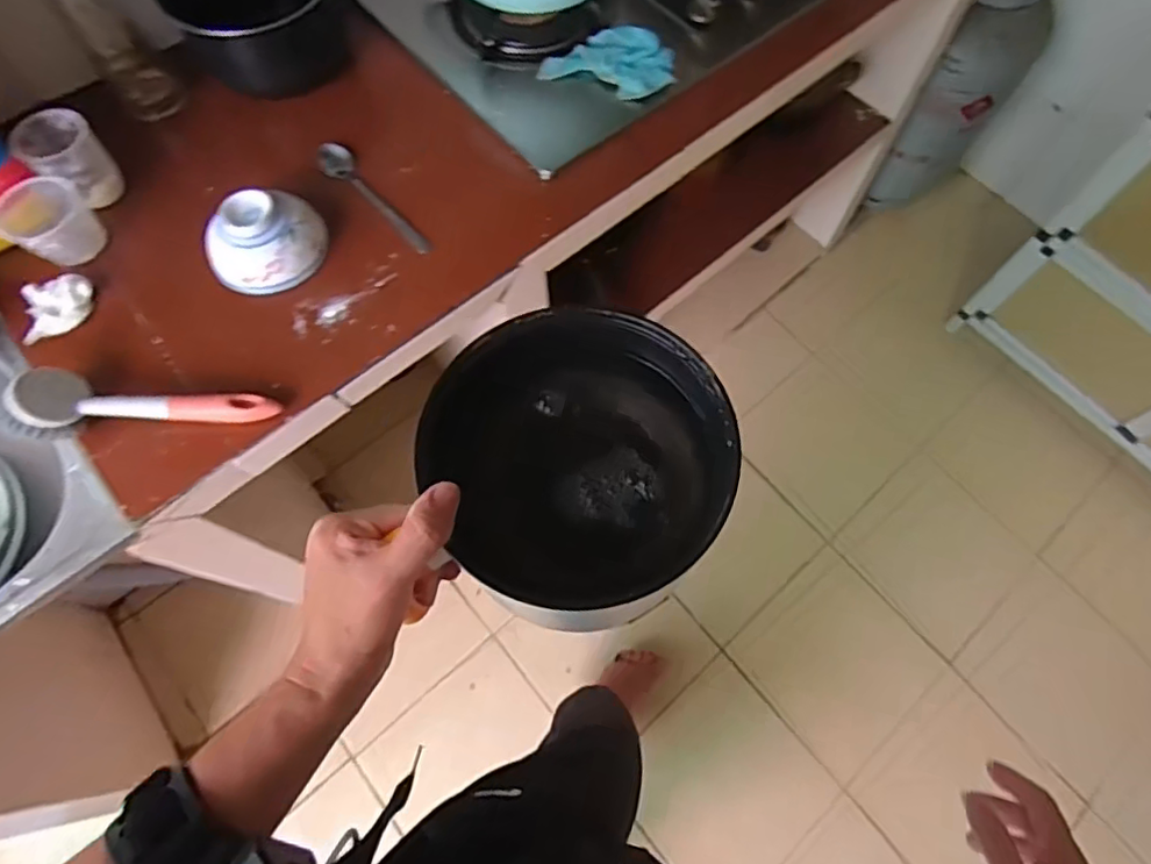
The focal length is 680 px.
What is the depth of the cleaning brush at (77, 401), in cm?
57.2
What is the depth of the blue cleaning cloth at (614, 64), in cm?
77.4
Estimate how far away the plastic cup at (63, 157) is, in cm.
66.0
